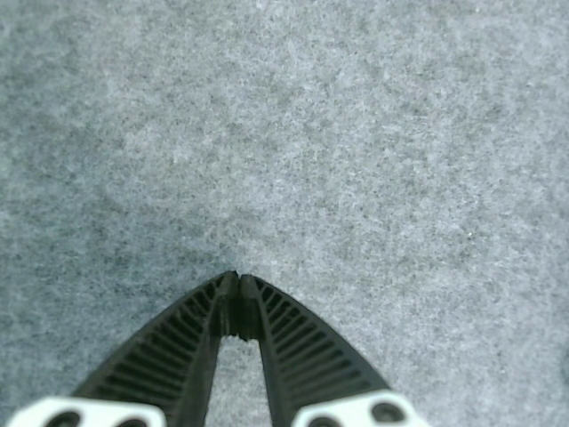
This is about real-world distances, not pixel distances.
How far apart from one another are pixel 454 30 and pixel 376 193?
2.83 inches

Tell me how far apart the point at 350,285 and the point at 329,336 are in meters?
0.048

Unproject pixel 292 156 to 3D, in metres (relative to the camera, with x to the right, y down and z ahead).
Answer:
(0.005, -0.019, 0.144)

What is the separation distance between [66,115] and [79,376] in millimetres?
86

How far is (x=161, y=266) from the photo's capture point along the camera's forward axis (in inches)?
5.31

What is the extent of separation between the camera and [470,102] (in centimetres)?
15.3

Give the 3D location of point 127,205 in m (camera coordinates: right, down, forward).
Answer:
(-0.051, -0.001, 0.136)

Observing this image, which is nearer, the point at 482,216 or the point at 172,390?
the point at 172,390

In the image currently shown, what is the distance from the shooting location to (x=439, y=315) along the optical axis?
141 mm

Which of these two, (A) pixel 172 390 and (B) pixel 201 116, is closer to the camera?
(A) pixel 172 390

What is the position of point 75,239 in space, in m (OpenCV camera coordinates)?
(-0.067, 0.010, 0.133)

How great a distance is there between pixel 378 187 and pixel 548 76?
8.3 centimetres

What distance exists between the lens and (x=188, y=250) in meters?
0.136

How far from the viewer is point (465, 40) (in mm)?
156

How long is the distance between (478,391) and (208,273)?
0.330ft

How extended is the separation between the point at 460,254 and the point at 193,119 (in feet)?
0.348

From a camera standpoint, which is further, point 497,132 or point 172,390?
point 497,132

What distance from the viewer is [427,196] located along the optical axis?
14.6cm

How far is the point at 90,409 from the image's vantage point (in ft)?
0.232

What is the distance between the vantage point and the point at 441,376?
0.138 metres

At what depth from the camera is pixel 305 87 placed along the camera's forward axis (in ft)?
0.483
